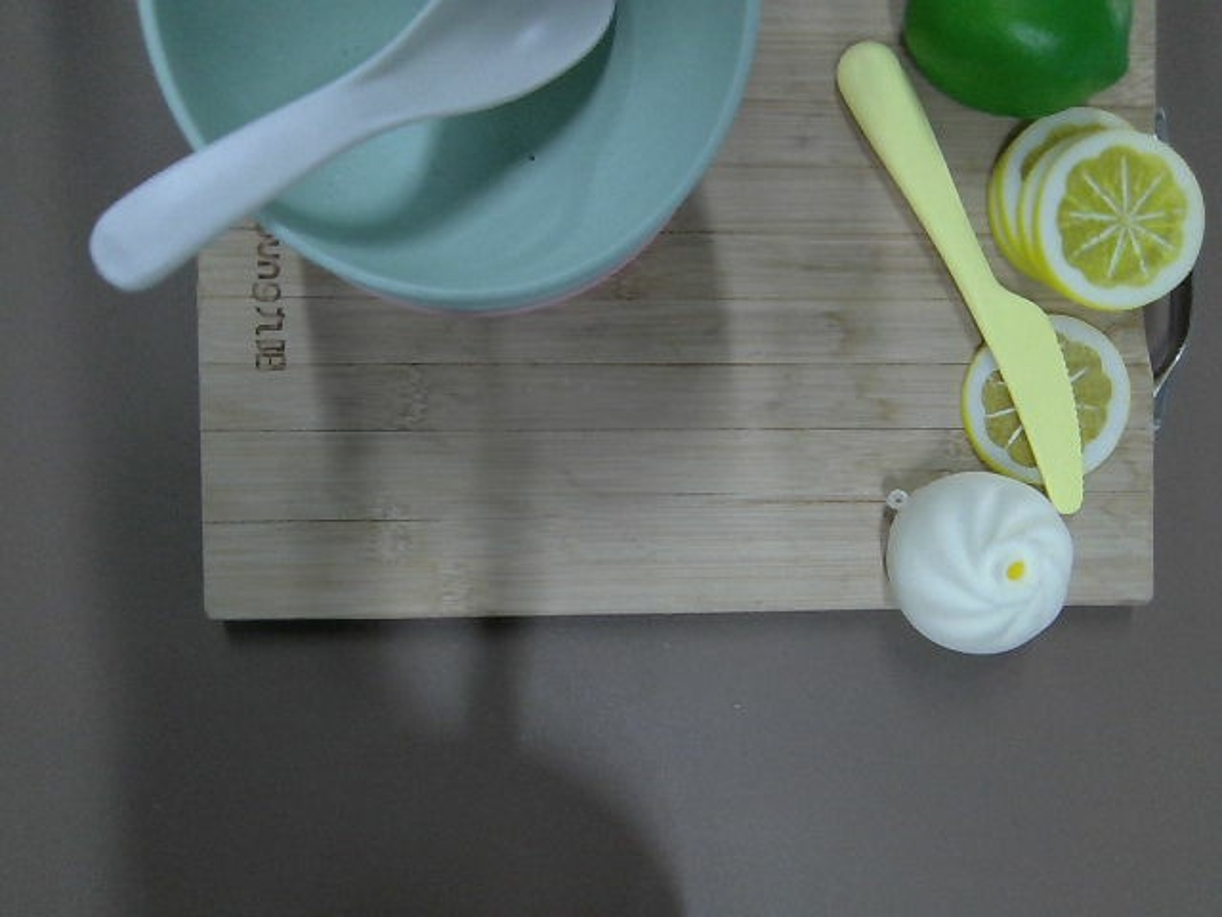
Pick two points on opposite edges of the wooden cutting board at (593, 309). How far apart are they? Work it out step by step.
True span ≈ 26.0 cm
Endpoints: (198, 317), (960, 302)
Apparent span = √((960 - 198)² + (317 - 302)²) = 762 px
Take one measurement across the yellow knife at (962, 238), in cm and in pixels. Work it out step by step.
True span ≈ 16.4 cm
Endpoints: (861, 42), (1082, 472)
Apparent span = √((1082 - 861)² + (472 - 42)²) = 483 px
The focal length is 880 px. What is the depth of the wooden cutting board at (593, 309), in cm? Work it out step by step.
Depth = focal length × true span / apparent span = 880 × 26.0 / 762 = 30.0 cm
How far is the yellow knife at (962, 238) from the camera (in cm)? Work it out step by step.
Depth = focal length × true span / apparent span = 880 × 16.4 / 483 = 29.9 cm
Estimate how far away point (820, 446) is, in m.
0.306
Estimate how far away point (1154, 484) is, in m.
0.324
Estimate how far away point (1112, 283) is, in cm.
29.3
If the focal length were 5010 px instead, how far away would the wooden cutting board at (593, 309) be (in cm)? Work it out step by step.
Depth = focal length × true span / apparent span = 5010 × 26.0 / 762 = 170.9 cm
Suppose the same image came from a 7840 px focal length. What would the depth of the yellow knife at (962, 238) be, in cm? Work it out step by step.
Depth = focal length × true span / apparent span = 7840 × 16.4 / 483 = 266.2 cm
